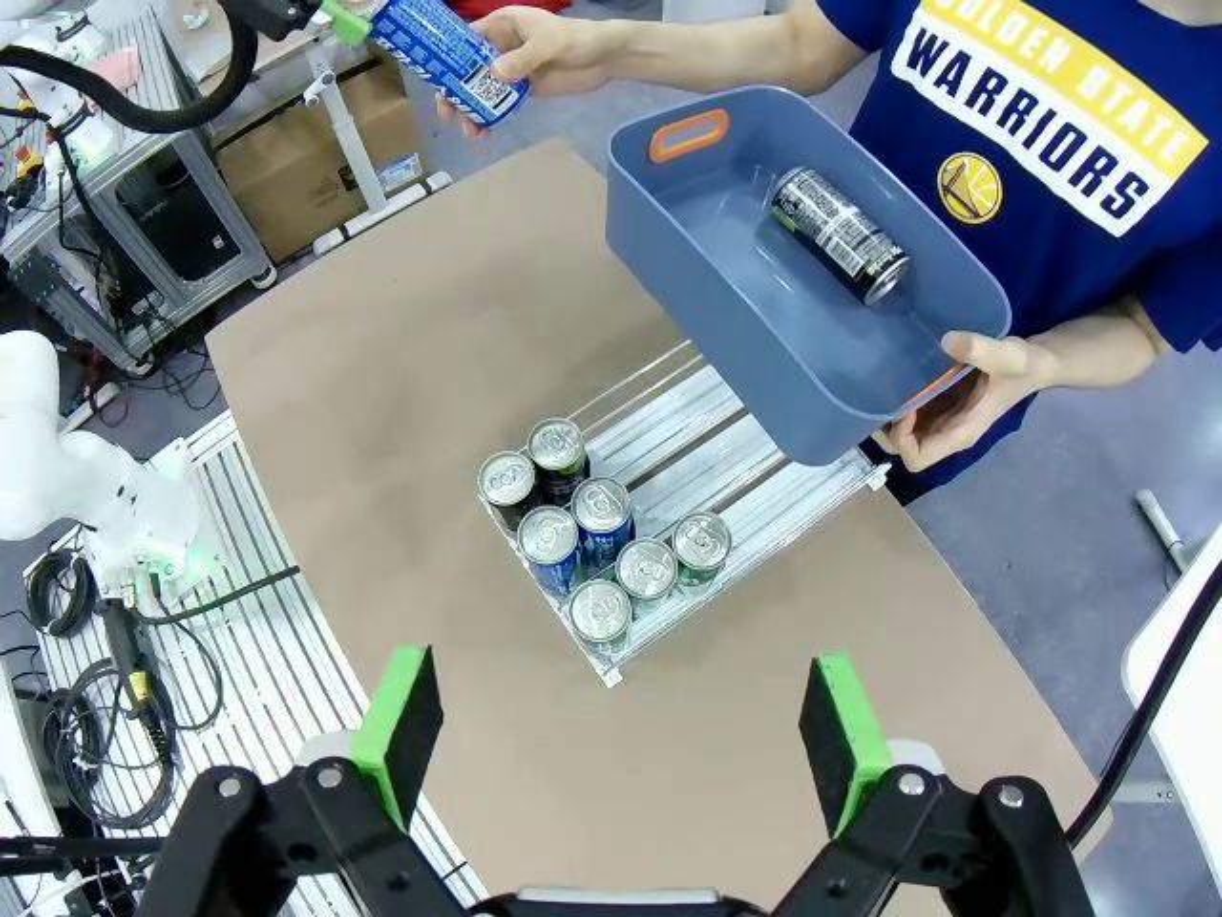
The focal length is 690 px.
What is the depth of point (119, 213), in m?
1.341
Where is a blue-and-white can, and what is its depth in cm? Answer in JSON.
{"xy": [548, 526], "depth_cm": 58.1}
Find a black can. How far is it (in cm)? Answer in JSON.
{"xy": [825, 220], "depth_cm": 48.3}
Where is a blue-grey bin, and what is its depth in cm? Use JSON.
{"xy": [745, 323], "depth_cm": 42.1}
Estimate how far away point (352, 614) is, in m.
0.700
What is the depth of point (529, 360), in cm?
80.5
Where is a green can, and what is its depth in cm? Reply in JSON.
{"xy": [701, 539], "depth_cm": 57.6}
